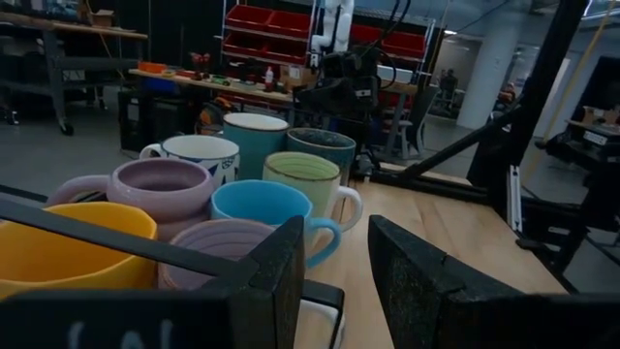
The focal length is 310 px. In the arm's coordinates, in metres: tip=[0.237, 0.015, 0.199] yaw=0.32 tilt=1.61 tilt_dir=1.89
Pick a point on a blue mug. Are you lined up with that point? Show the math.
Blue mug: pixel (263, 202)
Going straight down, the gripper lands: below the image
Offset right in the image ≈ -0.046 m
Offset up in the image ≈ 0.190 m
Image right, in the arm's axes = (cos(yaw), sin(yaw)) = (cos(0.32), sin(0.32)) = (0.949, 0.315)
Image up, in the arm's axes = (-sin(yaw), cos(yaw)) = (-0.315, 0.949)
Move = offset right × image right + offset up × image up = -0.046 × (0.949, 0.315) + 0.190 × (-0.315, 0.949) = (-0.104, 0.166) m
Target = tip + move = (0.237, 0.015) + (-0.104, 0.166) = (0.133, 0.181) m
Distance to move = √((-0.104)² + 0.166²) = 0.196 m
Lined up (within 0.02 m)? 0.196 ≥ 0.02, so no
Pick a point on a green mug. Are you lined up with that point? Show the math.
Green mug: pixel (317, 185)
Going straight down, the gripper lands: below the image
Offset right in the image ≈ 0.004 m
Offset up in the image ≈ 0.206 m
Image right, in the arm's axes = (cos(yaw), sin(yaw)) = (cos(0.32), sin(0.32)) = (0.949, 0.315)
Image up, in the arm's axes = (-sin(yaw), cos(yaw)) = (-0.315, 0.949)
Move = offset right × image right + offset up × image up = 0.004 × (0.949, 0.315) + 0.206 × (-0.315, 0.949) = (-0.061, 0.197) m
Target = tip + move = (0.237, 0.015) + (-0.061, 0.197) = (0.176, 0.212) m
Distance to move = √((-0.061)² + 0.197²) = 0.206 m
Lined up (within 0.02 m)? 0.206 ≥ 0.02, so no
